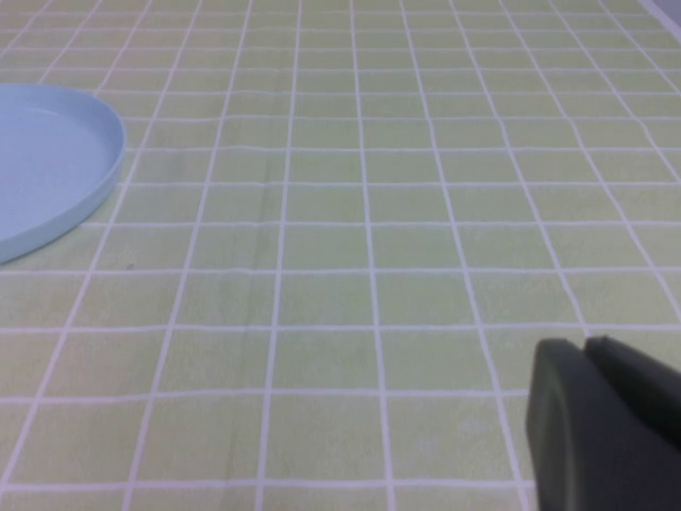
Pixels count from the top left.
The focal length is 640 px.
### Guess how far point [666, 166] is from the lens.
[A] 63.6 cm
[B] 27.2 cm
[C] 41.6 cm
[C]

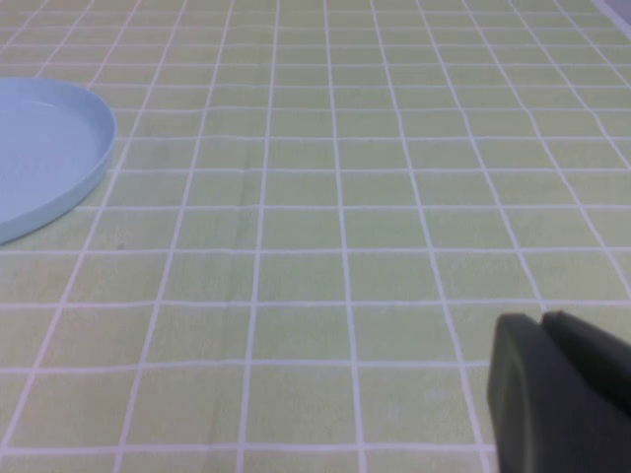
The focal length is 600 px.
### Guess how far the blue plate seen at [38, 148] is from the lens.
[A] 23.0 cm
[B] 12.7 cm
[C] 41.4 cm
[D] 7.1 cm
[C]

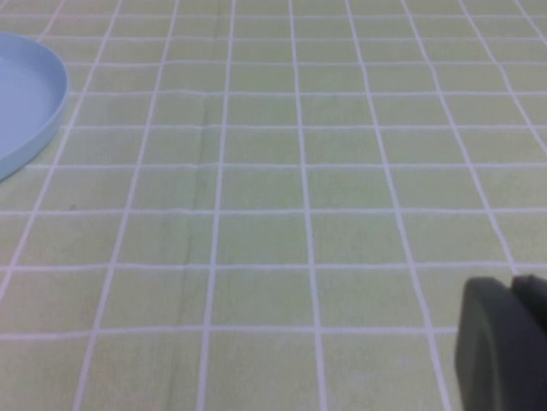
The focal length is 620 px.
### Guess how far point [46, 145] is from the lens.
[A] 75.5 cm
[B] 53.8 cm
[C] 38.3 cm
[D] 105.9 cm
[C]

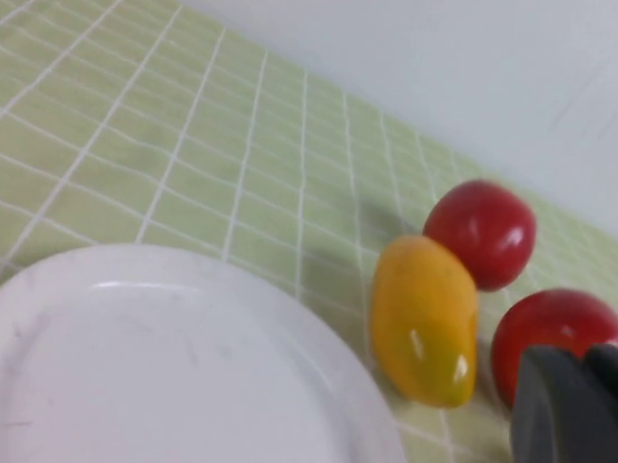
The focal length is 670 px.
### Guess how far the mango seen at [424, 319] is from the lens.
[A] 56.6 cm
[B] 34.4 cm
[B]

